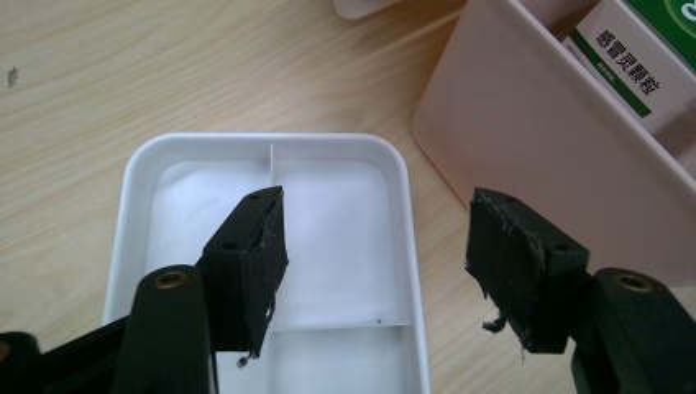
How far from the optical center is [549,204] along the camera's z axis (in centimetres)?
16.3

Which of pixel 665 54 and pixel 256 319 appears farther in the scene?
pixel 665 54

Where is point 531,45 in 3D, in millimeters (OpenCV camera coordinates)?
(66, -55, 127)

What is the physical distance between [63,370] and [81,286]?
171 mm

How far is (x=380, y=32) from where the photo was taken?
0.903 ft

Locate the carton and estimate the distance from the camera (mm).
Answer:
(636, 63), 215 mm

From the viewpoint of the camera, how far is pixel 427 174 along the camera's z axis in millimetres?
240

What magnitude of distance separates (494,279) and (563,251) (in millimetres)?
22

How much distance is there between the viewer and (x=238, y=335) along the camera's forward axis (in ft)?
0.242

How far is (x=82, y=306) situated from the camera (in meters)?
0.195

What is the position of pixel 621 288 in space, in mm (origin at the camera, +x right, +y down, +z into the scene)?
(49, 16, 63)

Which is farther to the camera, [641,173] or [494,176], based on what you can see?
[494,176]

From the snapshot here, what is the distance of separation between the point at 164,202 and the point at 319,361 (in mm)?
132

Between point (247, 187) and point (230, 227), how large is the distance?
0.492 ft

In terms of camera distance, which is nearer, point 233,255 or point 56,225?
point 233,255

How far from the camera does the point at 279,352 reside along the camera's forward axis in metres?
0.197

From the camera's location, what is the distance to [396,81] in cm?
26.2

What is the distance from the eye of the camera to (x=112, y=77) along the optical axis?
240 millimetres
